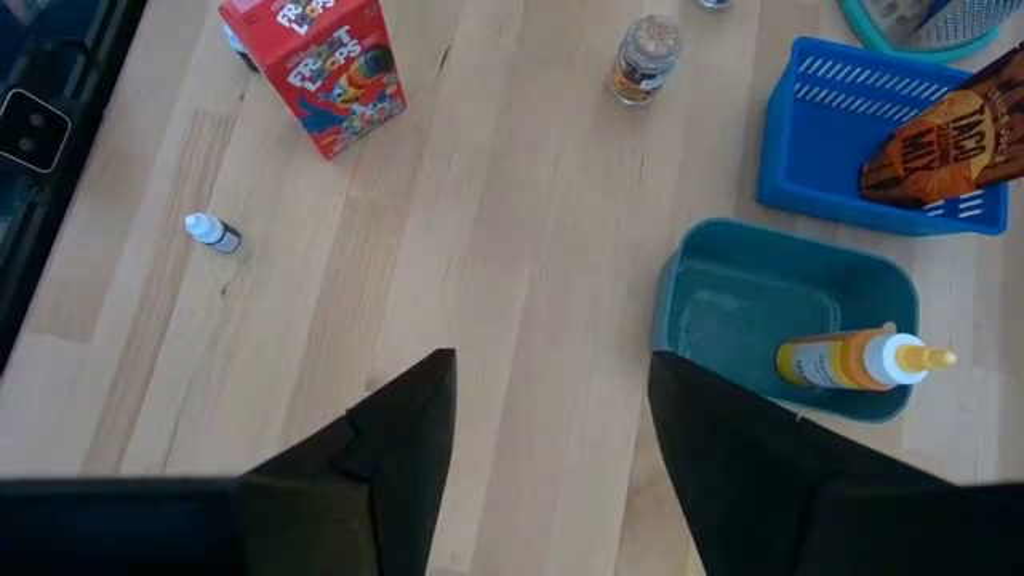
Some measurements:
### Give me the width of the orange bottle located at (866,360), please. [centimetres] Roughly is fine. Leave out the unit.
3

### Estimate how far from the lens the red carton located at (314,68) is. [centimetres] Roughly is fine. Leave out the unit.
29

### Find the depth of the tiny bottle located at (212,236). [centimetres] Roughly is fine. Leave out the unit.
33

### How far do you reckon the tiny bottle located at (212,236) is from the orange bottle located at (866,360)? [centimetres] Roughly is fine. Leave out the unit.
40

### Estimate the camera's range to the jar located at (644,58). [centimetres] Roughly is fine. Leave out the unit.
35

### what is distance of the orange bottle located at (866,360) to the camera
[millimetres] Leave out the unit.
285

